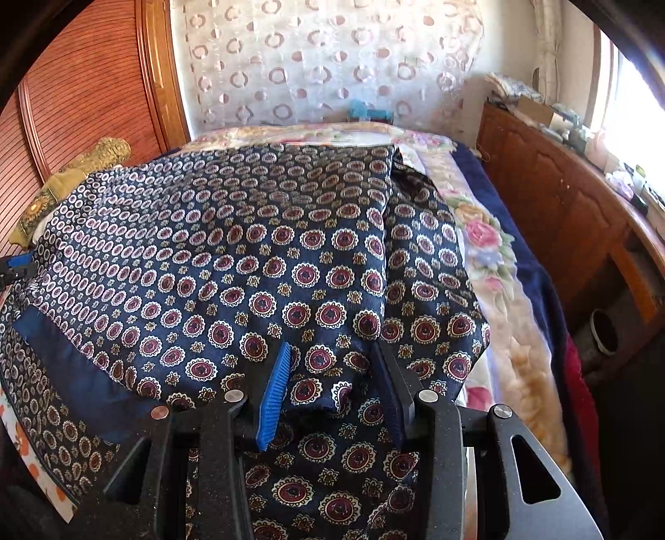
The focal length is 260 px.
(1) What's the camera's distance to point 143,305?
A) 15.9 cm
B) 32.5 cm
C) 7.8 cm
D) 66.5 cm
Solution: A
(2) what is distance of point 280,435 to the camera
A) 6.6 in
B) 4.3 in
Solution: B
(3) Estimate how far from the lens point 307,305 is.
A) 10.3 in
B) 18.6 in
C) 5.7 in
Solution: C
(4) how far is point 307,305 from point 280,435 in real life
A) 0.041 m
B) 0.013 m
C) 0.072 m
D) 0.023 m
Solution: C
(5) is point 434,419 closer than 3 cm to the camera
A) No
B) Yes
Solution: A
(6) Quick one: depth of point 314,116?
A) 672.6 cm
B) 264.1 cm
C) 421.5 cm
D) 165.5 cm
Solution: D
